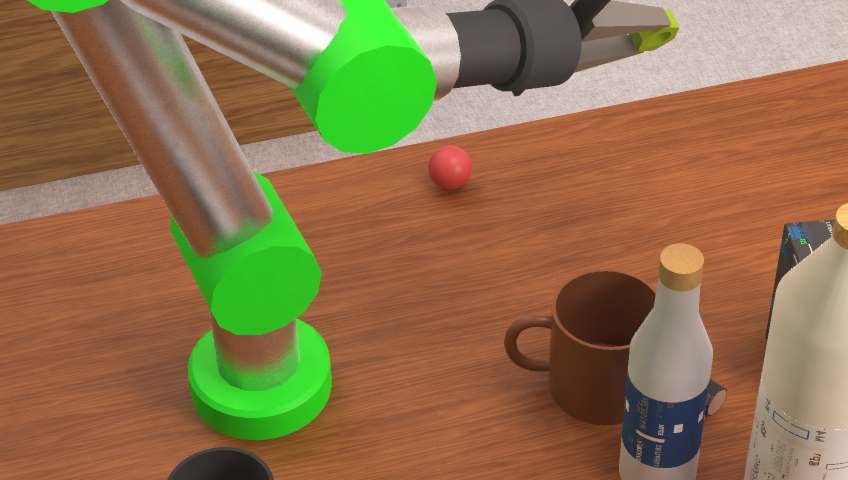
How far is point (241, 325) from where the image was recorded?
1295mm

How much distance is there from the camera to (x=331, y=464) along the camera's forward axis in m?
1.36

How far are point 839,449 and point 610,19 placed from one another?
35.1cm

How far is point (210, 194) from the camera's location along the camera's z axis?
1.22 meters

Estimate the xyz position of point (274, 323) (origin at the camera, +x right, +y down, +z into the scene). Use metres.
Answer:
(-0.113, 0.063, 1.309)

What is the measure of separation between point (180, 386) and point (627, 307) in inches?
14.61

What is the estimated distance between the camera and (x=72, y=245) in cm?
155.1

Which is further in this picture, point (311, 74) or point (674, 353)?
point (674, 353)

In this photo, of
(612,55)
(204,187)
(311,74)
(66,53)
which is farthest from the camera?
(66,53)

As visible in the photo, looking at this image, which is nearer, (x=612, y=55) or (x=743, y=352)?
(x=612, y=55)

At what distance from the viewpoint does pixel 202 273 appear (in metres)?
1.28

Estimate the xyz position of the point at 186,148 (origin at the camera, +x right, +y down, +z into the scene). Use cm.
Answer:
(-16.1, -6.2, 118.2)

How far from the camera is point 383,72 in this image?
1.13m

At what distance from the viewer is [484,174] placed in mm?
1608

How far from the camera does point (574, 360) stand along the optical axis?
4.428ft

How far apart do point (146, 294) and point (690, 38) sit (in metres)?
1.82

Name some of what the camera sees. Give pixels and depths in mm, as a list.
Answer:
- ball (449, 167): 1566 mm
- mug (596, 321): 1428 mm

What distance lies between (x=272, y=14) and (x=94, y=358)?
1.502 ft
